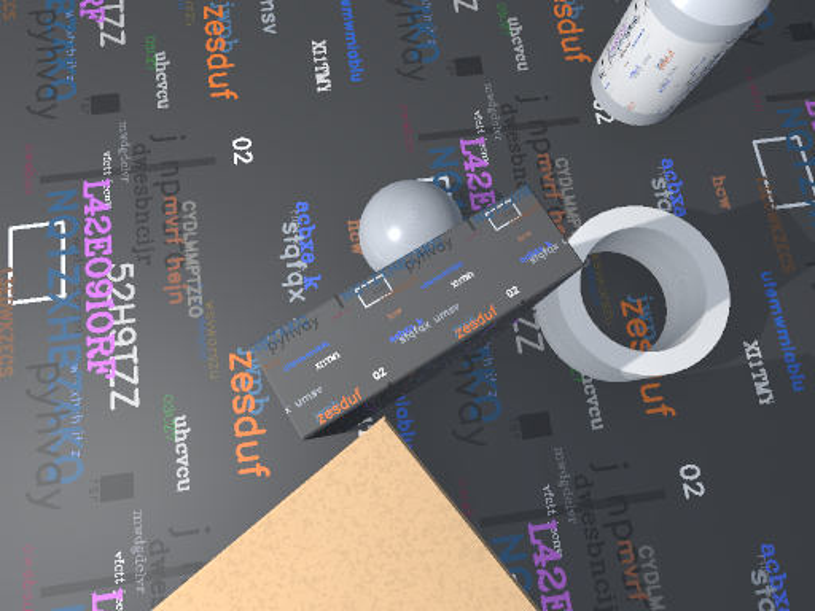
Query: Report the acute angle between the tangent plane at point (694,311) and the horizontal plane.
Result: about 90°
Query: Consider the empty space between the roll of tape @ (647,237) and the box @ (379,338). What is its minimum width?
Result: about 3 centimetres
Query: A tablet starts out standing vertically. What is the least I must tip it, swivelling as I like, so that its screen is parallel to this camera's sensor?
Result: about 78°
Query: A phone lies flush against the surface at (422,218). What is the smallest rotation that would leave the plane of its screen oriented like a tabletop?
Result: about 10°
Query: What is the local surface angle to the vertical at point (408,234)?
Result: about 68°
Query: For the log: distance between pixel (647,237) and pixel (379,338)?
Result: about 23 centimetres
